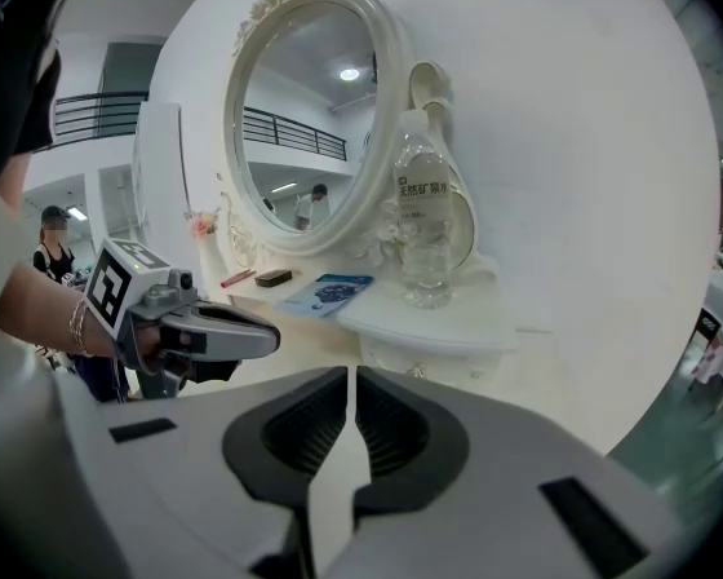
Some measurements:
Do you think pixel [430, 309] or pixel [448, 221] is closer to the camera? pixel [448, 221]
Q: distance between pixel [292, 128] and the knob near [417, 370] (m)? approximately 5.391m
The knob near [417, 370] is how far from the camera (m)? approximately 0.221m
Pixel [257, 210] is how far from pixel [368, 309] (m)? approximately 0.421m
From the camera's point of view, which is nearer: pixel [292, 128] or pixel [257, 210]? pixel [257, 210]
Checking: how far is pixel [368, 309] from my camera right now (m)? approximately 0.259m
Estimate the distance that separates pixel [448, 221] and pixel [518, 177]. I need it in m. approximately 0.161m
